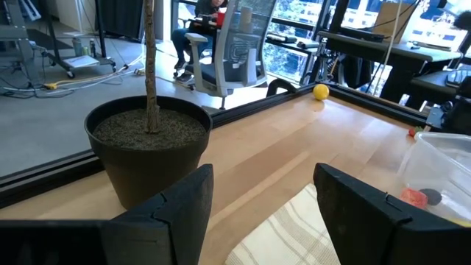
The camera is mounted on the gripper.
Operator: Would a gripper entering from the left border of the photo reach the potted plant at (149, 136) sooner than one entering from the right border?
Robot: Yes
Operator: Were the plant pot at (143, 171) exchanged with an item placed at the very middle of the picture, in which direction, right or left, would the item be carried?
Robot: Left
